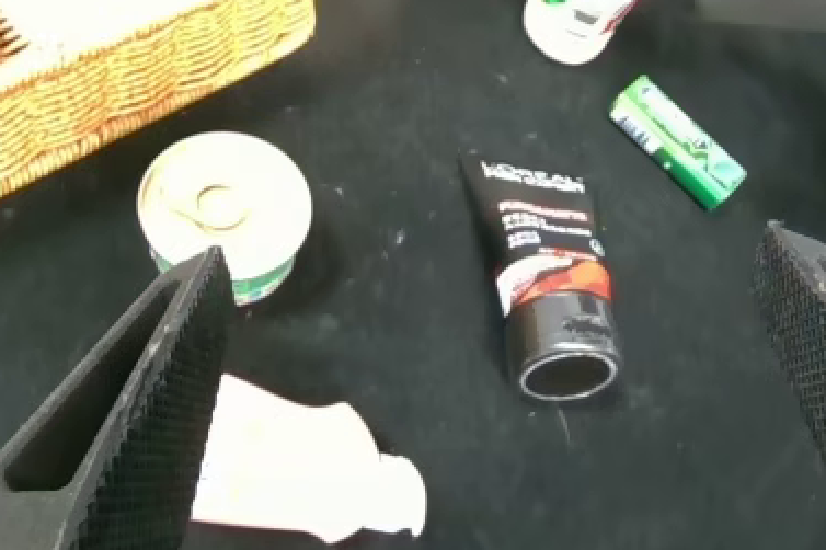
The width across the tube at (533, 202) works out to 48 millimeters.
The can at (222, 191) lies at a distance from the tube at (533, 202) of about 142 millimeters.
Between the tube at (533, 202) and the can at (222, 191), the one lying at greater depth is the tube.
